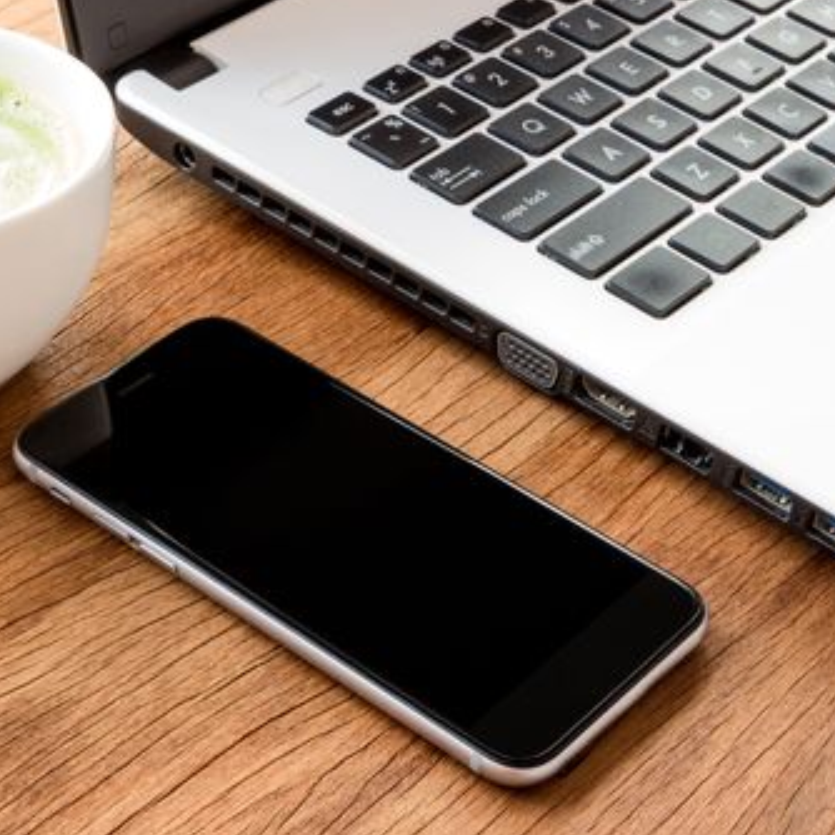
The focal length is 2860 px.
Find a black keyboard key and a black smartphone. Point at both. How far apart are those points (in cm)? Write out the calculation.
Black keyboard key: pixel (616, 228), depth ≈ 66.0 cm
Black smartphone: pixel (366, 548), depth ≈ 60.7 cm
Offset in the image plane ≈ 9.2 cm
Depth offset = 66.0 - 60.7 = 5.3 cm
Straight-line distance = √(offset in the image plane² + depth offset²) = √(9.2² + 5.3²) = 10.6 cm
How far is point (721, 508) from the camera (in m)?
0.630
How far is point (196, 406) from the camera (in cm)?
64.2
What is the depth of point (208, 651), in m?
0.600
